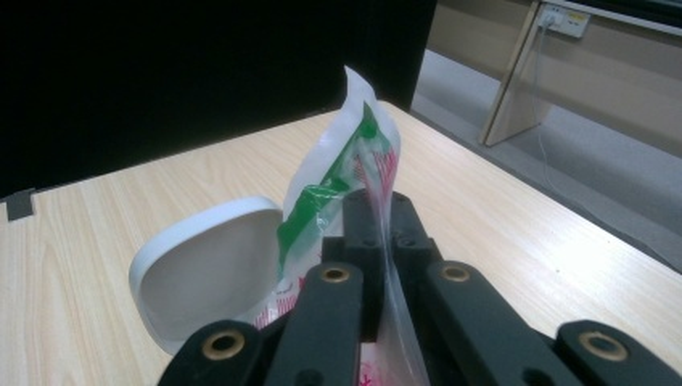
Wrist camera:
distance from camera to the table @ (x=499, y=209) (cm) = 43.7
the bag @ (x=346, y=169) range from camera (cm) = 13.0
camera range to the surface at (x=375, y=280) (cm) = 8.1
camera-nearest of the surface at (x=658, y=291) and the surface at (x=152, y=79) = surface at (x=658, y=291)
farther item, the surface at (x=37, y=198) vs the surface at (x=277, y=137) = surface at (x=277, y=137)
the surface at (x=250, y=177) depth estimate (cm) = 44.0
